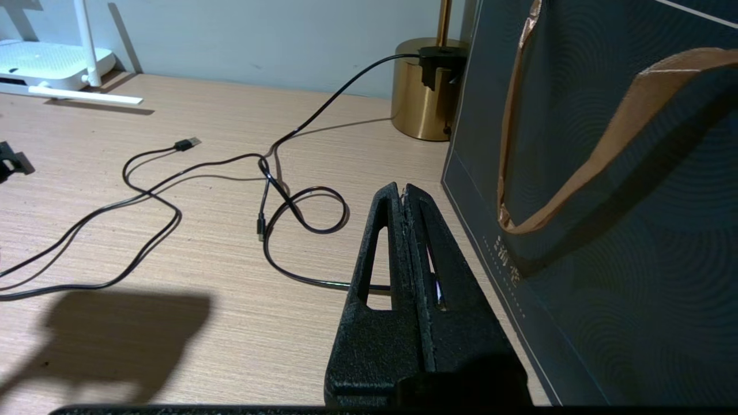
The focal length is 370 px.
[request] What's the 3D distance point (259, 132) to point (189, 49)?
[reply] 9.9 in
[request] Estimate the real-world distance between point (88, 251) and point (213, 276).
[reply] 5.3 in
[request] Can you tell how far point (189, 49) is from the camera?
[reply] 25.5 in
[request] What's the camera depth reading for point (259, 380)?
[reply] 11.1 in
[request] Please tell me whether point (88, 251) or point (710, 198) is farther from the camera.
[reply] Point (88, 251)
